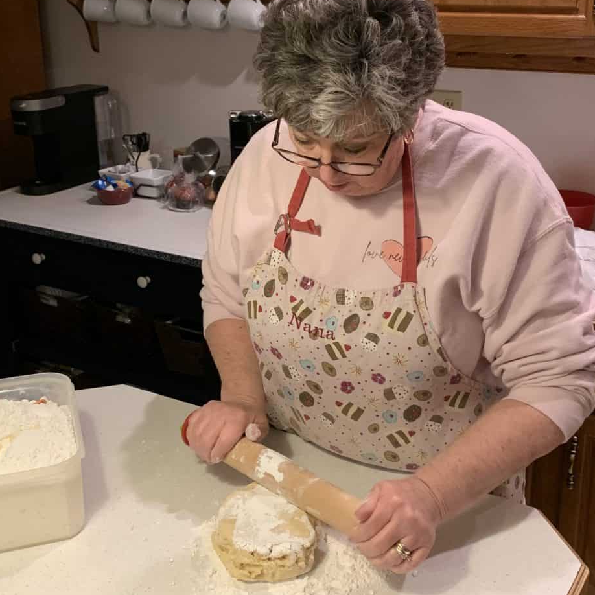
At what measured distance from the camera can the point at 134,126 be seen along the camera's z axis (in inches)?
112

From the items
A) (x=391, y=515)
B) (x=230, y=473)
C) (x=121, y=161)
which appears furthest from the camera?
(x=121, y=161)

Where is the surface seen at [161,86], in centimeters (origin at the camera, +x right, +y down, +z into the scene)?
(-47, -73, 274)

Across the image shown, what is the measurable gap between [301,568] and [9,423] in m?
0.43

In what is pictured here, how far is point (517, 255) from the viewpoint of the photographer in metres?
1.00

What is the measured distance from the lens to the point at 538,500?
74.6 inches

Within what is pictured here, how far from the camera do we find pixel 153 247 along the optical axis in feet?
6.81

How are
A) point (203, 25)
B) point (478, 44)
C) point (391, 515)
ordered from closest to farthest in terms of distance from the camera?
point (391, 515)
point (478, 44)
point (203, 25)

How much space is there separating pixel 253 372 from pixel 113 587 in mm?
415

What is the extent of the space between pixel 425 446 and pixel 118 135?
2086mm

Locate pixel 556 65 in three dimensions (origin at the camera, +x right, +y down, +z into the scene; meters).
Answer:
(0.66, -0.59, 1.99)

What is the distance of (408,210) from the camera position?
106 centimetres

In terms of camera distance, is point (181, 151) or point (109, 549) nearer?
point (109, 549)

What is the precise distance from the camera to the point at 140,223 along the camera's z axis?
7.47 feet

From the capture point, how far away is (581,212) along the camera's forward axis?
205 centimetres

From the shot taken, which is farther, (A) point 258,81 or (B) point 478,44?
(B) point 478,44

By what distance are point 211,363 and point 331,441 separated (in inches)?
40.1

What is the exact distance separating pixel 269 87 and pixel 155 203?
1.55 metres

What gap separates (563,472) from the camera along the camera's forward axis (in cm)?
185

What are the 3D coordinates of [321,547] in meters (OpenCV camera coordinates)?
(0.03, 0.31, 0.98)

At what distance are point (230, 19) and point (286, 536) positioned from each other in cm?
180

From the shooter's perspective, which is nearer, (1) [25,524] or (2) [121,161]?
(1) [25,524]

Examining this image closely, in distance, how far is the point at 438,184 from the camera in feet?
3.46
